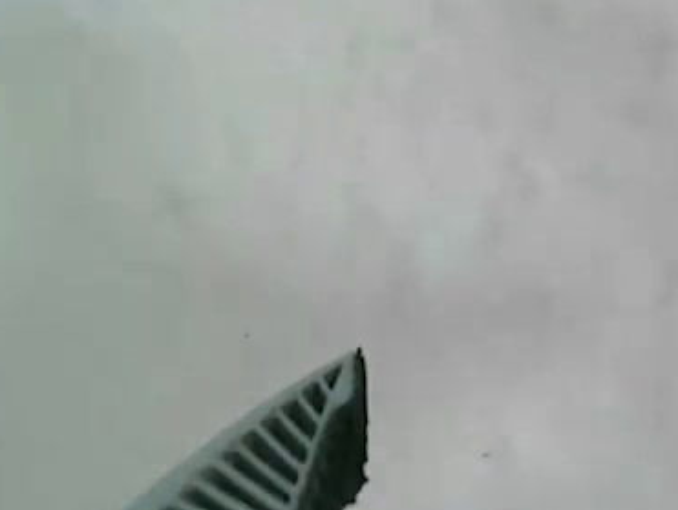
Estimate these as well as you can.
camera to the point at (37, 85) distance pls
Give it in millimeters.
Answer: 207 millimeters, roughly.
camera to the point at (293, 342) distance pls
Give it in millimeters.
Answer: 181 millimeters, roughly.
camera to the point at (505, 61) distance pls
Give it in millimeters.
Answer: 180 millimeters, roughly.
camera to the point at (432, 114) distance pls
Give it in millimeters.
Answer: 182 millimeters, roughly.
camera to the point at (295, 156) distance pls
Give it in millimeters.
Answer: 188 millimeters, roughly.
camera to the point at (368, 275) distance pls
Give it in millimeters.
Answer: 180 millimeters, roughly.
